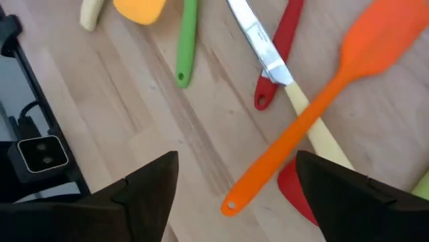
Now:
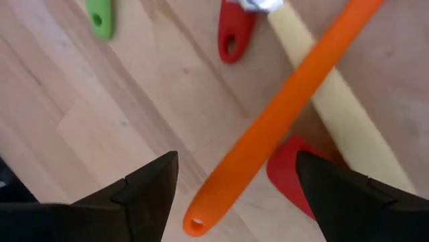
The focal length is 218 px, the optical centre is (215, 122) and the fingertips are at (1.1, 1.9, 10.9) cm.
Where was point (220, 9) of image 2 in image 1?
[258, 80]
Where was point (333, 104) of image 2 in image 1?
[319, 138]
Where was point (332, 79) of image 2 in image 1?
[319, 123]
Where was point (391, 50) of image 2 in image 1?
[353, 112]
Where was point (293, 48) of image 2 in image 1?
[298, 105]
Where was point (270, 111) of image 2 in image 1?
[283, 138]
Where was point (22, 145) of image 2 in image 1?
[96, 152]
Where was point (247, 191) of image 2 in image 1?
[265, 187]
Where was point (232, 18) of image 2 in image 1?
[264, 86]
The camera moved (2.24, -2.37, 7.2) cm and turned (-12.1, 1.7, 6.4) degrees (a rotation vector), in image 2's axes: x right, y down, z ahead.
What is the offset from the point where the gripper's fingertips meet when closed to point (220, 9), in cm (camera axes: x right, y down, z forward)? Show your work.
Match in image 1: (258, 80)
Lens distortion: small
Without the rotation = (258, 80) rotated by (12.1, -1.7, -6.4) degrees = (246, 25)
Disparity in x = 246 − 220 = 26 px
Pixels from centre = 246 − 215 = 31 px
Depth = (focal length × move right − pixels from centre × move ahead) ÷ disparity = (218 × 2.24 − 31 × 7.2) ÷ 26 = (488.32 − 223.2) ÷ 26 = 265.12 ÷ 26 = 10.2 cm
Right of the camera = (x − centre x) × depth ÷ focal length = (220 − 215) × 10.2 ÷ 218 = 0.2 cm
Down from the camera = (y − centre y) × depth ÷ focal length = (9 − 122) × 10.2 ÷ 218 = -5.3 cm
From the fingertips = (right, down, depth) − fingertips = (0.2, -5.3, 10.2) − (1.1, 1.9, 10.9) = (-0.9, -7.2, -0.7) cm
Is that point where the fingertips would close? no
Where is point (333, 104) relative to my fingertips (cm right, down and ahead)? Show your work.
Match in image 1: (319, 138)
Lens distortion: small
Without the rotation = (319, 138) rotated by (12.1, -1.7, -6.4) degrees = (311, 81)
Disparity in y = 81 − 104 = -23 px
Pixels from centre = 81 − 122 = -41 px
Depth = (focal length × move down − pixels from centre × move ahead) ÷ disparity = (218 × (-2.37) − (-41) × 7.2) ÷ (-23) = (-516.66 − (-295.2)) ÷ (-23) = -221.46 ÷ (-23) = 9.6 cm
Right of the camera = (x − centre x) × depth ÷ focal length = (333 − 215) × 9.6 ÷ 218 = 5.2 cm
Down from the camera = (y − centre y) × depth ÷ focal length = (104 − 122) × 9.6 ÷ 218 = -0.8 cm
From the fingertips = (right, down, depth) − fingertips = (5.2, -0.8, 9.6) − (1.1, 1.9, 10.9) = (4.1, -2.7, -1.3) cm
Is that point where the fingertips would close? no
